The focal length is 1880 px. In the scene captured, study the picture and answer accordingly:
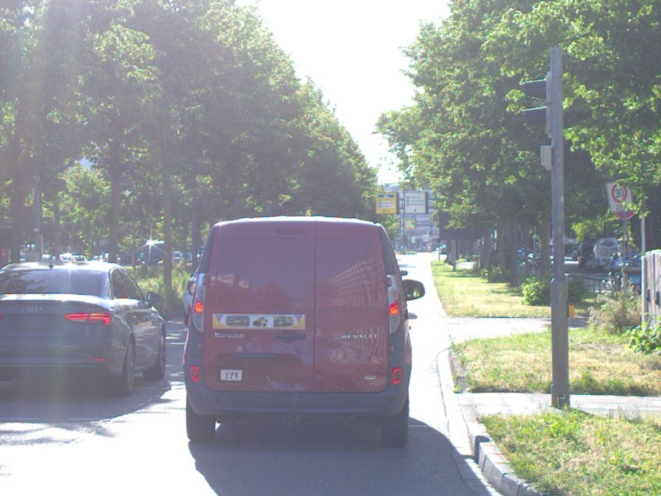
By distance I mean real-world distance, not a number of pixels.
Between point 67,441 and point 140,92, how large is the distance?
61.8 feet

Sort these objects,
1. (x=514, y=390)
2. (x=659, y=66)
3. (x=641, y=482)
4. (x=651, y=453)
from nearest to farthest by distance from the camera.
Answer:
(x=641, y=482)
(x=651, y=453)
(x=514, y=390)
(x=659, y=66)

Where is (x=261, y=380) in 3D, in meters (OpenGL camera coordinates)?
(-0.50, -0.97, -13.76)

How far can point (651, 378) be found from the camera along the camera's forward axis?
812 inches

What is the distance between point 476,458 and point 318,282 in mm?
1779

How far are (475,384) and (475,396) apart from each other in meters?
1.20

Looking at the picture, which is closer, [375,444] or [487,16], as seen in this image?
[375,444]

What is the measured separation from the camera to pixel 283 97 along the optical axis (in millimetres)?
64046

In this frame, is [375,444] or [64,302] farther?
[64,302]

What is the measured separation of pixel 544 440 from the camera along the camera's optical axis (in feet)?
45.7

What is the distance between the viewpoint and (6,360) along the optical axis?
17.9m

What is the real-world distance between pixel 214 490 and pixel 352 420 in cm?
194

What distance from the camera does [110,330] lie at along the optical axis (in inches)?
712

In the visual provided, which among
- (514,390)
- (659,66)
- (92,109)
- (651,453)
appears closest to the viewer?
(651,453)

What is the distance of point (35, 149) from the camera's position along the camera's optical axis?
3223cm

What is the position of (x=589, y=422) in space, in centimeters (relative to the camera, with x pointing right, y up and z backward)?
(215, -144, -1568)

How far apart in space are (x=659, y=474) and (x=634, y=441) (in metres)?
1.92

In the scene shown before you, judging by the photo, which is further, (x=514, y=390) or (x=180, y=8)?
(x=180, y=8)

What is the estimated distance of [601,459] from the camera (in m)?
12.9

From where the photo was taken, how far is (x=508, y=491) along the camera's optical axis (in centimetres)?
1245

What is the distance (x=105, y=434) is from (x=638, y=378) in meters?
7.53

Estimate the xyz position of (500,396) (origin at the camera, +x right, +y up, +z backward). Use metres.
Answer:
(1.77, -1.53, -19.56)

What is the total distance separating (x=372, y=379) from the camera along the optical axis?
1374 centimetres
